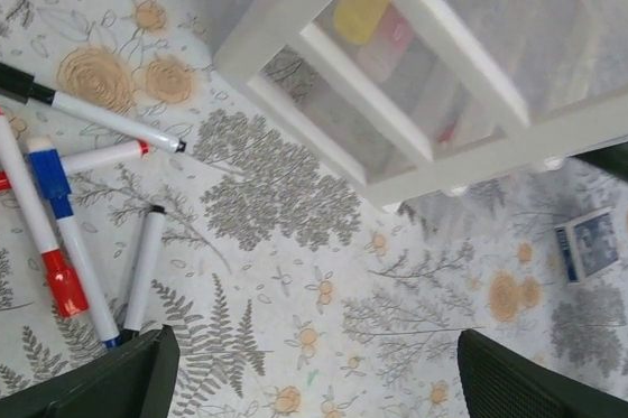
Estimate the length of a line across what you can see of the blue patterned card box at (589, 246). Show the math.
Real size ~ 6.4 cm
Edges: (579, 217), (599, 273)
Size in pixels = sqrt((599 - 579)**2 + (273 - 217)**2) = 59 px
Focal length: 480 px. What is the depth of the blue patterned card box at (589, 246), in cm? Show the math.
Depth = focal length * real size / size in pixels = 480 * 6.4 / 59 = 52.1 cm
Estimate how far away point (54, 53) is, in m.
0.256
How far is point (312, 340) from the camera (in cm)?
33.0
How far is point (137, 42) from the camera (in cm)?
28.1
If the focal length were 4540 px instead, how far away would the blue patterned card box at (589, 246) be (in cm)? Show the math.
Depth = focal length * real size / size in pixels = 4540 * 6.4 / 59 = 492.5 cm
